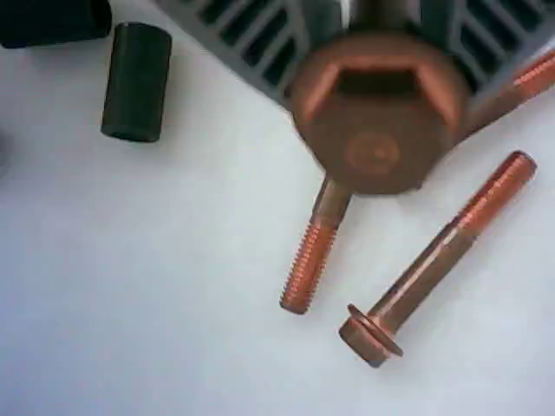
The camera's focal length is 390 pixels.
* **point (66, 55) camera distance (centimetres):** 22
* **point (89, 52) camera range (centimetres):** 22
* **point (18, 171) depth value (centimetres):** 23
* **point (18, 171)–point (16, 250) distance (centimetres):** 5
